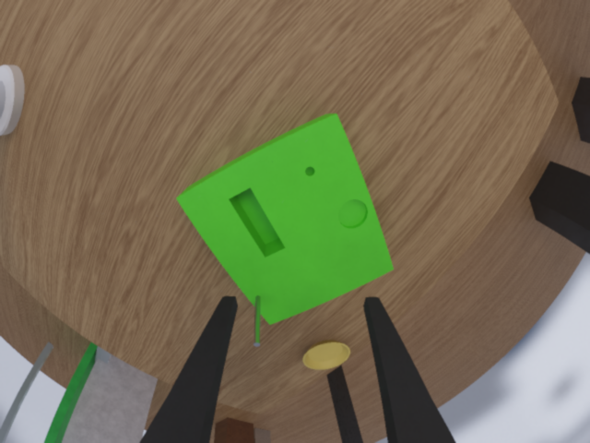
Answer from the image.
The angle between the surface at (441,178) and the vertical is 90 deg.
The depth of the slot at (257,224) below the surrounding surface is 1 inch.
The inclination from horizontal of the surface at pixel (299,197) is 0 deg.
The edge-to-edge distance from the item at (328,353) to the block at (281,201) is 4 inches.
